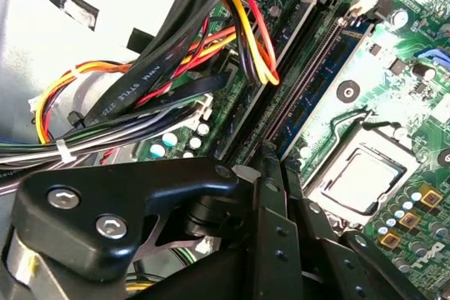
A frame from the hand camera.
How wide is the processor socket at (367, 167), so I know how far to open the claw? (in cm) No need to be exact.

5 cm

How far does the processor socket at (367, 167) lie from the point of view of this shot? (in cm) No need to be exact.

19 cm

